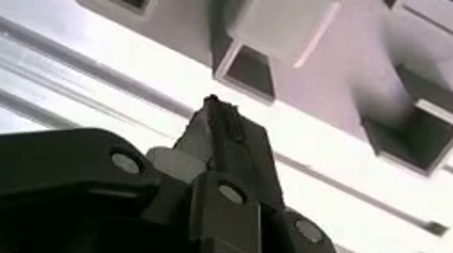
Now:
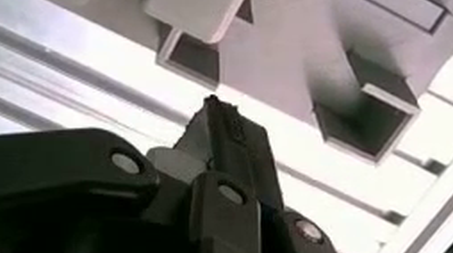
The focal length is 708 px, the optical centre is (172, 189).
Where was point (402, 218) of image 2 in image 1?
[444, 229]
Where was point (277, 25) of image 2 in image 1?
[328, 41]
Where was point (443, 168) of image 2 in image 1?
out of view
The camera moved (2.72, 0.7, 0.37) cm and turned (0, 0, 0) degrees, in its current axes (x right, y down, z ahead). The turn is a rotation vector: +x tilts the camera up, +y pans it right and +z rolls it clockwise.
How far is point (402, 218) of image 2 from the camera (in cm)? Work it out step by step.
Same point in image 1: (444, 229)
Lens distortion: small
Corrected for the turn = (444, 229) rotated by (0, 0, 0) degrees = (444, 229)
Disparity in x = 444 - 402 = 42 px
Pixels from centre = 444 - 172 = 272 px
Depth = (focal length * move right - pixels from centre * move ahead) / disparity = (708 * 2.72 - 272 * 0.37) / 42 = (1925.76 - 100.64) / 42 = 1825.12 / 42 = 43.5 cm
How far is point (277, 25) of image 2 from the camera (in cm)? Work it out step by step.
Same point in image 1: (328, 41)
Lens distortion: small
Corrected for the turn = (328, 41) rotated by (0, 0, 0) degrees = (328, 41)
Disparity in x = 328 - 277 = 51 px
Pixels from centre = 328 - 172 = 156 px
Depth = (focal length * move right - pixels from centre * move ahead) / disparity = (708 * 2.72 - 156 * 0.37) / 51 = (1925.76 - 57.72) / 51 = 1868.04 / 51 = 36.6 cm
